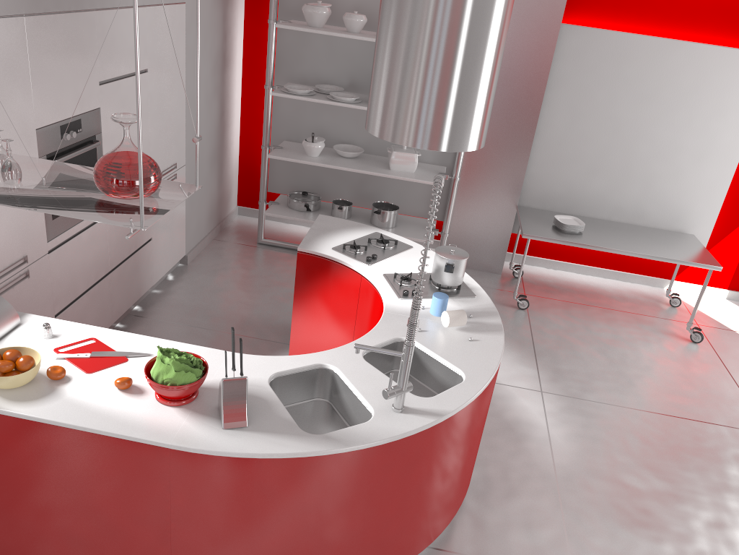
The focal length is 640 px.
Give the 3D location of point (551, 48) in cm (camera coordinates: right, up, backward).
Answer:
(146, 183, -512)

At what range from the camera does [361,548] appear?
257 centimetres

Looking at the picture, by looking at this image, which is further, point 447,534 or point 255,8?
point 255,8

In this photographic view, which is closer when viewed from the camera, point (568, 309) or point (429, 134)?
point (429, 134)

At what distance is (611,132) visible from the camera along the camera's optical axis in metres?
5.39

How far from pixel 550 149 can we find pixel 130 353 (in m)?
4.11

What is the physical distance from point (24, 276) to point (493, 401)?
9.27 feet

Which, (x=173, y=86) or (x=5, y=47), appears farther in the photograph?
(x=173, y=86)

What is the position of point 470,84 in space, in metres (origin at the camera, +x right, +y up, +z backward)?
(0.48, 0.91, -3.03)

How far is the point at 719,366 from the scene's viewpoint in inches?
195

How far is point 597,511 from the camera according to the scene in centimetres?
338

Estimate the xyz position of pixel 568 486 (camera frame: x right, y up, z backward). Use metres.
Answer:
(1.09, -1.15, -3.52)

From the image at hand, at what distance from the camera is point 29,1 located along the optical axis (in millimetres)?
2883

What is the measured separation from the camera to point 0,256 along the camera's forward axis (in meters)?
2.99

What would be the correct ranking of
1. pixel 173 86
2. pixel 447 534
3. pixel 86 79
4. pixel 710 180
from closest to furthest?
pixel 447 534 < pixel 86 79 < pixel 173 86 < pixel 710 180

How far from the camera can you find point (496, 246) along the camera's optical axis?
588cm

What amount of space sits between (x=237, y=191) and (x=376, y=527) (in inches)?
177

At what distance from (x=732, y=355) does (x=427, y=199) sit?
283 centimetres

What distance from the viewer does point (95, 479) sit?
2.30 metres

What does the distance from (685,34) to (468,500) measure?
4.25m

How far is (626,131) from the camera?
5.36 m

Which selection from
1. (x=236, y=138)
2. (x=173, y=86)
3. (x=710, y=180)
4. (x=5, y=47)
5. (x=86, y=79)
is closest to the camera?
(x=5, y=47)

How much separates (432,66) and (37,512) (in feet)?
8.15
